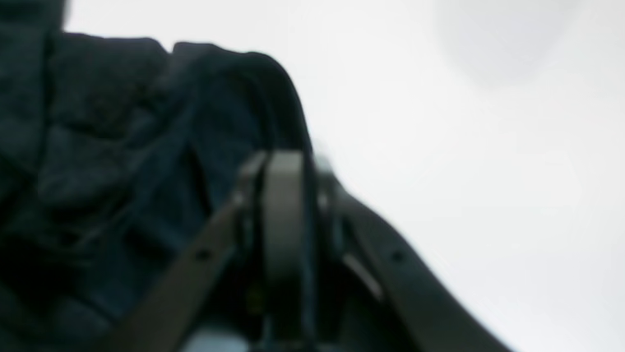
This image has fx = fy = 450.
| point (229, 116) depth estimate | 19.9 centimeters. |
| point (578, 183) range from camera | 26.0 centimeters. |
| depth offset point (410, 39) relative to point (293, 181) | 16.7 centimeters. |
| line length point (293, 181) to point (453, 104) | 18.3 centimeters. |
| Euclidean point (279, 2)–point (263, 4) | 0.9 centimeters. |
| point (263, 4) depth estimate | 25.2 centimeters. |
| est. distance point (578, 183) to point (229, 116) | 19.9 centimeters. |
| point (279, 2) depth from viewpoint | 25.5 centimeters. |
